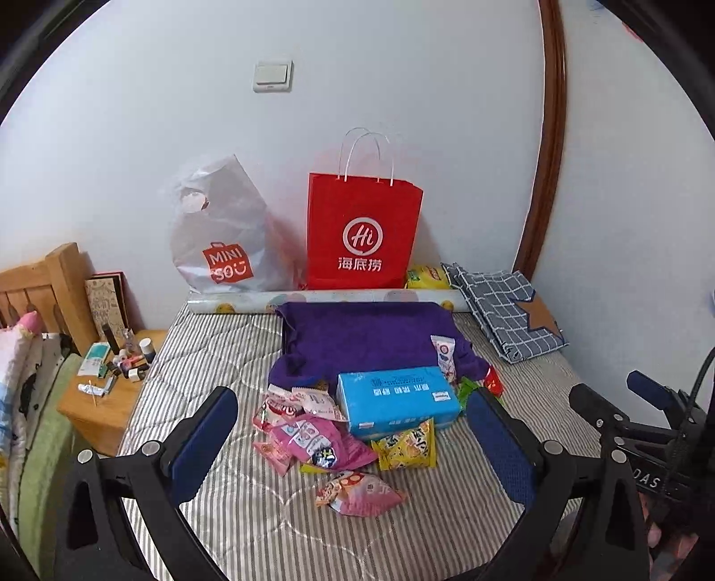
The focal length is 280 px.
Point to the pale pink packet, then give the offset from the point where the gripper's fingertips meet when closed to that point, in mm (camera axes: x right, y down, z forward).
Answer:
(360, 492), offset (8, 148, 102)

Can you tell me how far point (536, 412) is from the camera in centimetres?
38.8

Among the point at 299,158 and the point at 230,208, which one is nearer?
the point at 230,208

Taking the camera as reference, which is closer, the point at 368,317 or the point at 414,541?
the point at 414,541

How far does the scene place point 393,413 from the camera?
31.6 cm

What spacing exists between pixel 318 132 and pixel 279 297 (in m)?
0.388

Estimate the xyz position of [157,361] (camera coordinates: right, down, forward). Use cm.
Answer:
(-35.2, 9.2, 39.6)

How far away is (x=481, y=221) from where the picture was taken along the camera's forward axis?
0.714 metres

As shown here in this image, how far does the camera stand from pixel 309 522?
23.4 cm

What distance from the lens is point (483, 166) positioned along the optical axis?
0.623 metres

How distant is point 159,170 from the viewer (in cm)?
48.9

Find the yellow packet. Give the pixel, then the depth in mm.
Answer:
(409, 449), 284 mm

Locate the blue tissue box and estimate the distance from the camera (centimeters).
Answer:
(396,400), 33.1 centimeters

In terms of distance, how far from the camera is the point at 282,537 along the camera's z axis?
0.213m

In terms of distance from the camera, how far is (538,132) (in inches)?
22.21

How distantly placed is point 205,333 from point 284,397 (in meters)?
0.234

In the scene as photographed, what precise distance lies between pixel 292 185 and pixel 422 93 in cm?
40.2

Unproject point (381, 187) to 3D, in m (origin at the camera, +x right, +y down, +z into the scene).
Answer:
(0.057, -0.243, 0.500)

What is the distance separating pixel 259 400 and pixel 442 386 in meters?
0.263

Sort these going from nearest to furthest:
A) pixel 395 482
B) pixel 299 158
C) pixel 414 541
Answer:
pixel 414 541 → pixel 395 482 → pixel 299 158
